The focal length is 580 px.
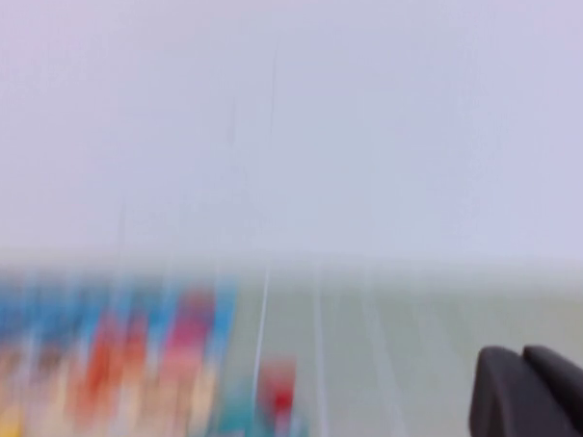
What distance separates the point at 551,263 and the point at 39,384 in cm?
50.8

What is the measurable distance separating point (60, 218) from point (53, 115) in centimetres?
10.5

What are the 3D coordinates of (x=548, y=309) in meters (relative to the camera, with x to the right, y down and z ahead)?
(0.241, 0.086, 0.554)

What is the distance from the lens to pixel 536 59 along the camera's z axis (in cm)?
55.9

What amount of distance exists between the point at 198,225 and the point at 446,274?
262mm

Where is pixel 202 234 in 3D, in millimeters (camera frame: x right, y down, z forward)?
(-92, 17, 604)

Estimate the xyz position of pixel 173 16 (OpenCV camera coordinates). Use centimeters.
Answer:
(-10.7, -18.4, 53.4)

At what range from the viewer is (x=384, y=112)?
0.571 meters

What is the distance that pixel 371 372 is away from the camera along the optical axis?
44.0 centimetres

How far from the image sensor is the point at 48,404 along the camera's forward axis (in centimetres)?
37.7

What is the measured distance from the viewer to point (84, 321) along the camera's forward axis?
0.468 meters

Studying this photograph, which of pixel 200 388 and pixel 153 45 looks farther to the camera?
pixel 153 45

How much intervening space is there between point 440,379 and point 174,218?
306 millimetres

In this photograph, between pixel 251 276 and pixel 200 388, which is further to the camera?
pixel 251 276

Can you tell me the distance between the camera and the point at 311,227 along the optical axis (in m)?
0.608

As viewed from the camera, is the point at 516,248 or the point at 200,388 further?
the point at 516,248

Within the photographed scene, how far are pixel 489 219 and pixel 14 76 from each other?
48.8 centimetres

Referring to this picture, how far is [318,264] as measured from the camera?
23.81 inches

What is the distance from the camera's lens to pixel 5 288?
51.2cm

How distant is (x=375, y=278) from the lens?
58.3cm

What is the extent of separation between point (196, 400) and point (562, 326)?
33.5 centimetres
